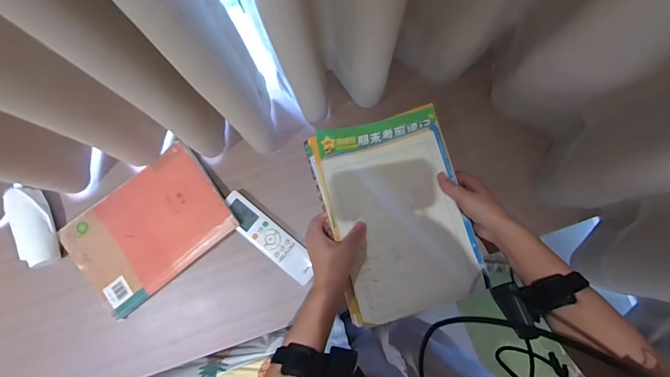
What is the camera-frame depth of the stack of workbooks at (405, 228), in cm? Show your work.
Edge pixels: (368, 123), (420, 313)
True size across the line of sight ≈ 29.9 cm
Size in pixels = √((420 - 368)² + (313 - 123)²) = 197 px
Focal length ≈ 360 px
Distance = focal length · true size / size in pixels = 360 · 29.9 / 197 = 54.6 cm
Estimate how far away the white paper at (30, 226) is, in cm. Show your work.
Edge pixels: (16, 186), (39, 266)
True size across the line of sight ≈ 13.9 cm
Size in pixels = √((39 - 16)² + (266 - 186)²) = 83 px
Distance = focal length · true size / size in pixels = 360 · 13.9 / 83 = 60.3 cm
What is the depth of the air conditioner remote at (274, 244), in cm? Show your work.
Edge pixels: (225, 198), (313, 274)
True size across the line of sight ≈ 19.3 cm
Size in pixels = √((313 - 225)² + (274 - 198)²) = 116 px
Distance = focal length · true size / size in pixels = 360 · 19.3 / 116 = 59.9 cm
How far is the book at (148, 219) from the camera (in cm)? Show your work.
Edge pixels: (85, 279), (213, 182)
True size across the line of sight ≈ 26.7 cm
Size in pixels = √((213 - 85)² + (279 - 182)²) = 161 px
Distance = focal length · true size / size in pixels = 360 · 26.7 / 161 = 59.7 cm
